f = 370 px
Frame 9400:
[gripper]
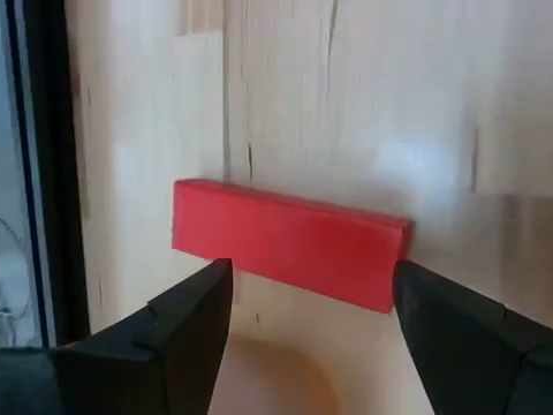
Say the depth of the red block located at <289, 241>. The red block located at <289, 241> sits about 5.0 inches away.
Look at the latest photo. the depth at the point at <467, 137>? It's 4.3 inches away.
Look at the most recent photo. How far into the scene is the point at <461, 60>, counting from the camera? 4.2 inches.
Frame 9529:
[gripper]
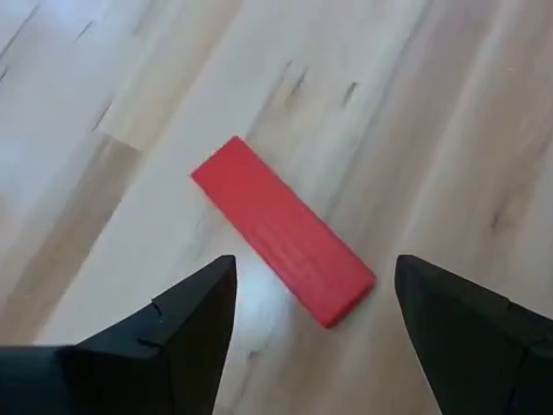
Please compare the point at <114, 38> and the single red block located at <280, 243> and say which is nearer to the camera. Going with the single red block located at <280, 243>.
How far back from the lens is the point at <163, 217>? That's 7.2 inches.
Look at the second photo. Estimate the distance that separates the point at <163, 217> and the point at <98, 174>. roughly 1.8 inches
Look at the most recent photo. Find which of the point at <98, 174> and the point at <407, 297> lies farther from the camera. The point at <98, 174> is further.
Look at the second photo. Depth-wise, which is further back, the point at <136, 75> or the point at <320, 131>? the point at <136, 75>
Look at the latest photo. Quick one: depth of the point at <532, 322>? That's 2.6 inches.
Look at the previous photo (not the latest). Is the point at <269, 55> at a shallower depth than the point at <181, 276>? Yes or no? yes
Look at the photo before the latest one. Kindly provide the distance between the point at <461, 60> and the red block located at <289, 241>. Around 3.0 inches, point to point.
